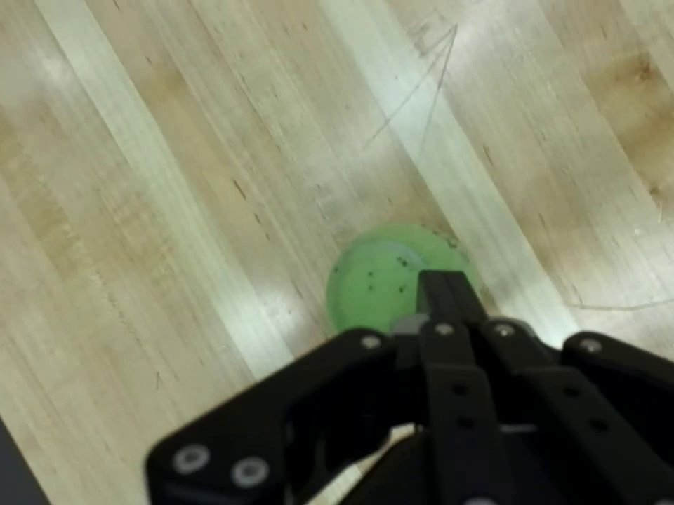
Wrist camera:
From the camera, how far is the wooden tabletop near (184, 259) in centimeters? Digits only. 29.0
Can you tell how far pixel (49, 477) is from the camera in centimeters? Digits only. 34.5
Tell me the distance from the viewpoint to pixel (174, 403). I need it in centimeters. Digits only. 30.8
What's the camera's distance to pixel (297, 327) in centimeters? Digits only. 27.7
Could you figure out which of pixel (41, 184) and pixel (536, 219) is farther away? pixel (41, 184)
What's the distance to pixel (37, 326) from the camera position in centimeters? Digits only. 32.8
Pixel (276, 341): more than 40 cm from the lens or not? (Y/N) N
